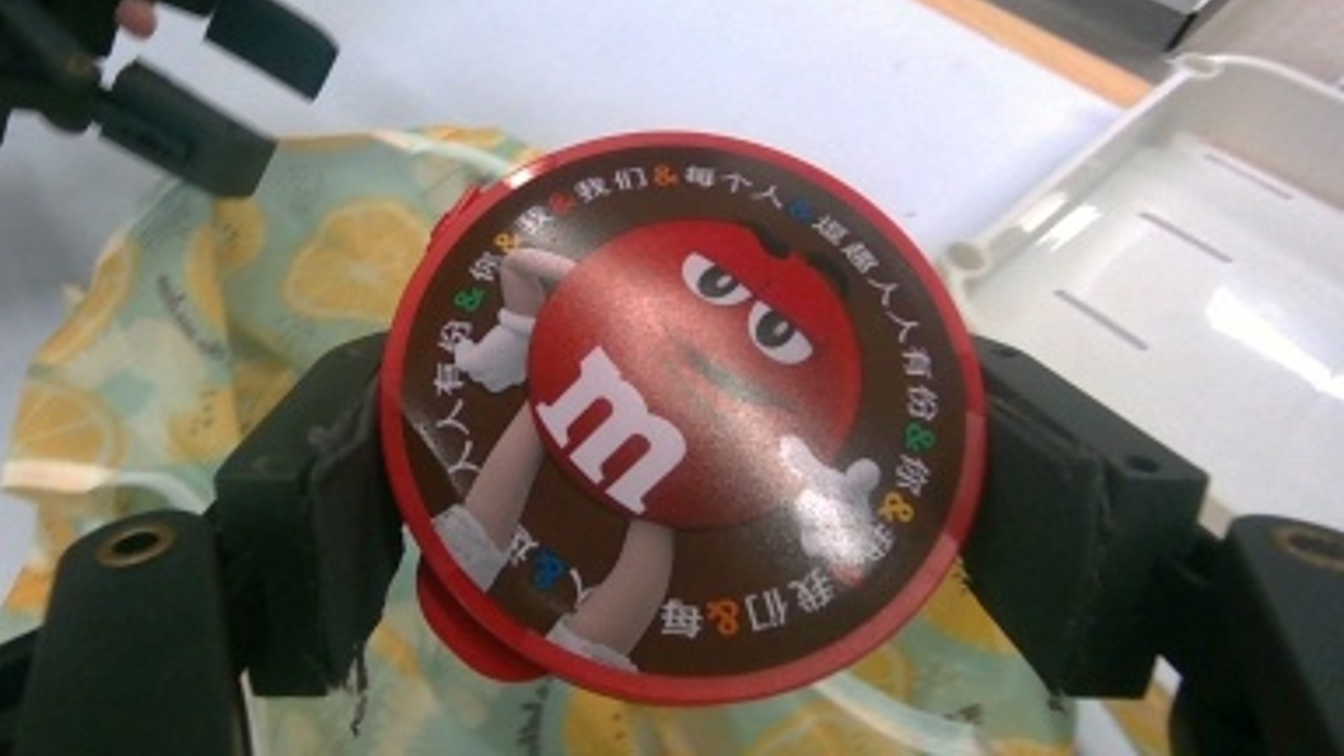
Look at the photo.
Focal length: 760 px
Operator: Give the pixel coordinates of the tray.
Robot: 1191,267
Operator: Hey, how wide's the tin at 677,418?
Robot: 6.3 centimeters.
